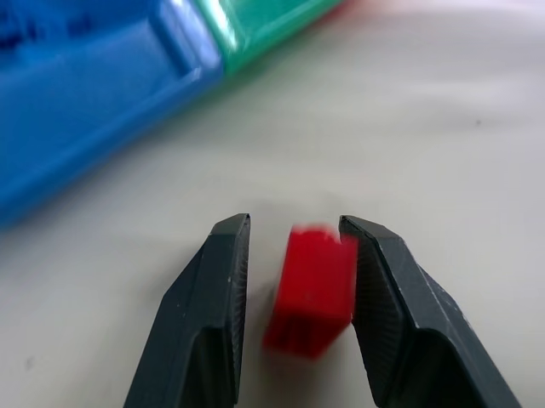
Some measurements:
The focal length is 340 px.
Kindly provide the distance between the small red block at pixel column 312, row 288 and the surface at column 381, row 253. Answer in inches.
About 0.7 in.
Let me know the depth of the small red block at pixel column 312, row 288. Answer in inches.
About 2.7 in.
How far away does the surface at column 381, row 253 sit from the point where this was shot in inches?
About 2.8 in.
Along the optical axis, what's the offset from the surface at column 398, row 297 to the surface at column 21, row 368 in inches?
About 0.9 in.
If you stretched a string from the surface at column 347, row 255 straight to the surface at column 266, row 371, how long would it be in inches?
About 1.5 in.
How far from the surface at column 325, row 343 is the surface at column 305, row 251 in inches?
About 0.9 in.
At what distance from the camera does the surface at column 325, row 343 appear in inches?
About 3.0 in.
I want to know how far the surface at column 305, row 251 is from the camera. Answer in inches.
About 2.9 in.
